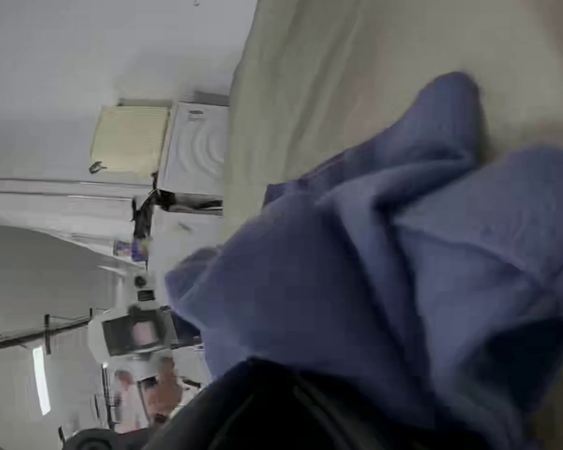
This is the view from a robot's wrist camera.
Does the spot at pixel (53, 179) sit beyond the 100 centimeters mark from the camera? yes
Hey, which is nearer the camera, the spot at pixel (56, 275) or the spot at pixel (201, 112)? the spot at pixel (201, 112)
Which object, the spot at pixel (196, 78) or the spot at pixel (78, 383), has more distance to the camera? the spot at pixel (78, 383)
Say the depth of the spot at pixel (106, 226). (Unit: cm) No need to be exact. 202 centimeters
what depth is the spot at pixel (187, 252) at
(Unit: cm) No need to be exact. 116 centimeters
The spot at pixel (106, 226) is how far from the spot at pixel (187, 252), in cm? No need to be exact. 141 centimeters
